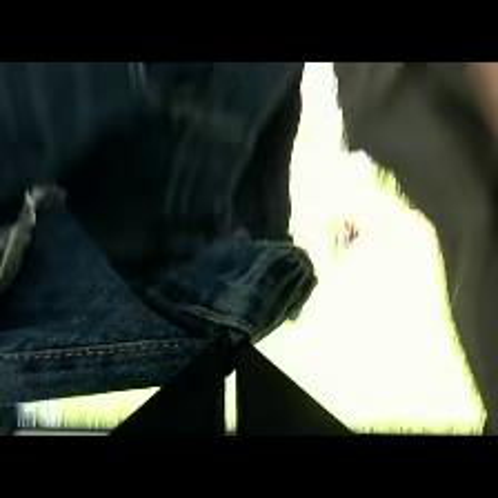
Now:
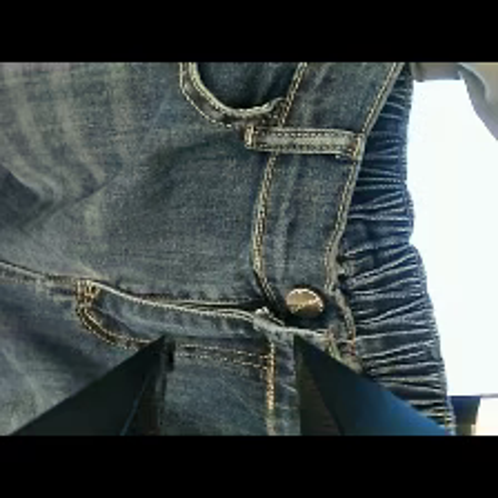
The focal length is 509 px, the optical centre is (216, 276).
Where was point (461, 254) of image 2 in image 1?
[355, 300]
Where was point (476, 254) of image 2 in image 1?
[365, 301]
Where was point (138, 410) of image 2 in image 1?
on the gripper
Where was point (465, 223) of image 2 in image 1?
[359, 278]
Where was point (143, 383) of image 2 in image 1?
on the gripper
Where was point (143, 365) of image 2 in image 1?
on the gripper
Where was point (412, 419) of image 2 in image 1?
on the gripper
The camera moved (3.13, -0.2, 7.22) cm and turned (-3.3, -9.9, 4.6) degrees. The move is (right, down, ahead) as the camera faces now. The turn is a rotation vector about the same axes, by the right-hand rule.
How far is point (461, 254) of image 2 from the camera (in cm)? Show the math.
In image 1: (355, 300)
Lens distortion: small
With the camera's turn undone = (355, 300) rotated by (3.3, 9.9, -4.6) degrees = (455, 256)
Parallax in x = 455 − 461 = -6 px, too small to triangulate
Depth by eye ≈ 27.4 cm
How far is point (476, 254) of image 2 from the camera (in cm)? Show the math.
In image 1: (365, 301)
Lens distortion: small
With the camera's turn undone = (365, 301) rotated by (3.3, 9.9, -4.6) degrees = (467, 256)
Parallax in x = 467 − 476 = -9 px, too small to triangulate
Depth by eye ≈ 27.1 cm
